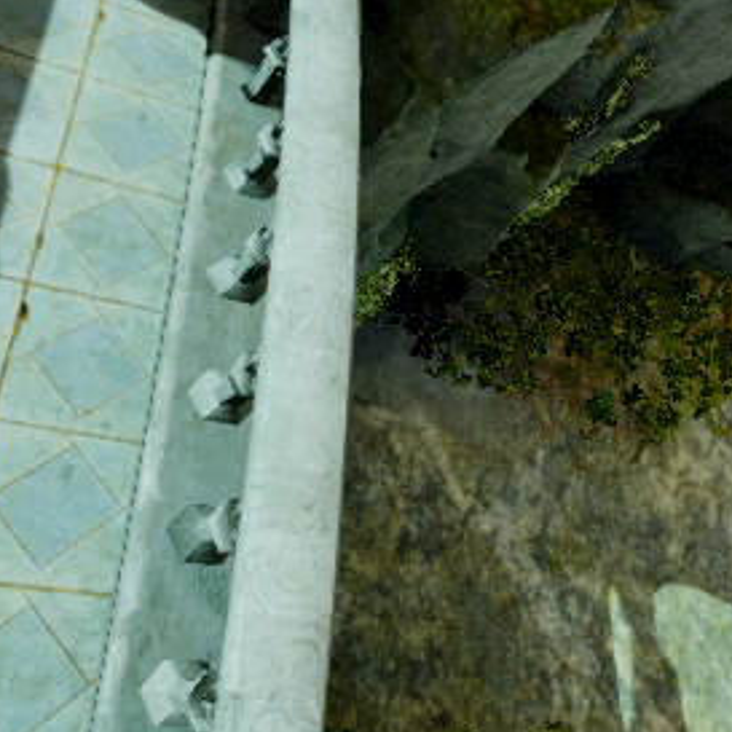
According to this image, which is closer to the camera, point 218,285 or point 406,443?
point 218,285

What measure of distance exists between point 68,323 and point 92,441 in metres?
0.64

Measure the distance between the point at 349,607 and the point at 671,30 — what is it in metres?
8.21

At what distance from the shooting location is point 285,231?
11.9 ft

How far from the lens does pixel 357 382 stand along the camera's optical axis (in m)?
12.8

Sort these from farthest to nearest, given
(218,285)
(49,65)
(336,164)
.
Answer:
(49,65) > (218,285) > (336,164)

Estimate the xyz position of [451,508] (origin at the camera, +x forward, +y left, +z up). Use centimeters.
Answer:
(1302, -123, -192)

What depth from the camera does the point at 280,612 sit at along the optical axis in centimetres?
322

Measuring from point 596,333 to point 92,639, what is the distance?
11.7 meters

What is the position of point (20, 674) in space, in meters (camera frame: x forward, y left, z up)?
(4.17, 1.56, -1.33)

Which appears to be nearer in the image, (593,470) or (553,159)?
(553,159)

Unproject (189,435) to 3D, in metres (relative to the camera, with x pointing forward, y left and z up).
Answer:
(4.44, 0.89, -0.31)

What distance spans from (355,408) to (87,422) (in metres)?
8.26

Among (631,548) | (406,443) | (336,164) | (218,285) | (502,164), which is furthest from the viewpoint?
(631,548)

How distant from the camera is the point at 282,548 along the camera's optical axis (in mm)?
3268

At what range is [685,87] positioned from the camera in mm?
11199

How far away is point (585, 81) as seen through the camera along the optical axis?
9.33 m

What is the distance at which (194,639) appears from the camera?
425cm

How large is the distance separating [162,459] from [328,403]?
4.10 ft

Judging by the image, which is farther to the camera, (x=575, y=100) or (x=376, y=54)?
(x=575, y=100)

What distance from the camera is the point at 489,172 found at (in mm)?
9226

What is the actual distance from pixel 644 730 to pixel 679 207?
26.0ft

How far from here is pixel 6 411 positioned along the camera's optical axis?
4.35 meters
